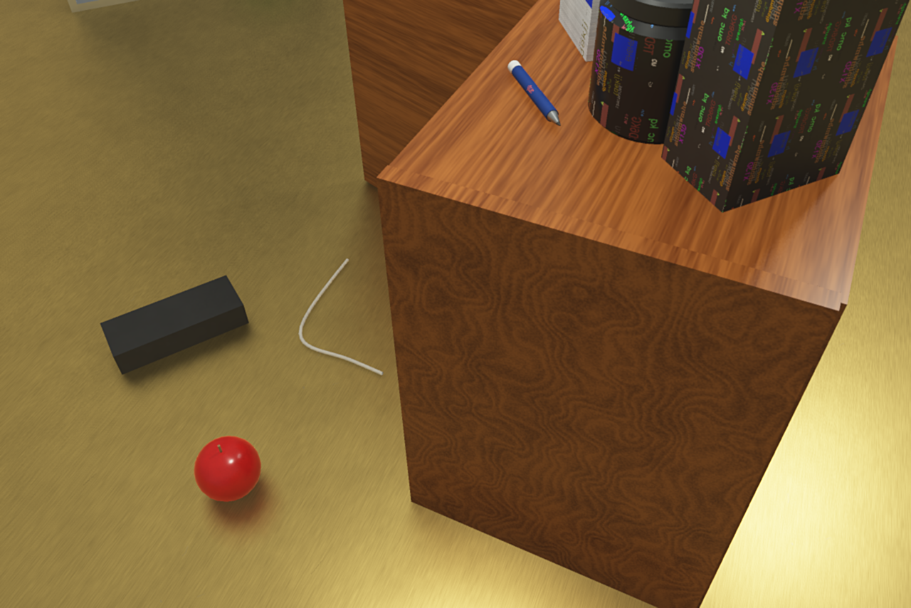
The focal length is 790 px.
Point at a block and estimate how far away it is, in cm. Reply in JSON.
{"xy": [174, 324], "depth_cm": 93.4}
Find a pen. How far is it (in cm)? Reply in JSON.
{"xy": [534, 92], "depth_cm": 56.5}
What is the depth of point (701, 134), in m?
0.475
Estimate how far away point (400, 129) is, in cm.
103.8
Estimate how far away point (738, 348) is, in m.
0.470
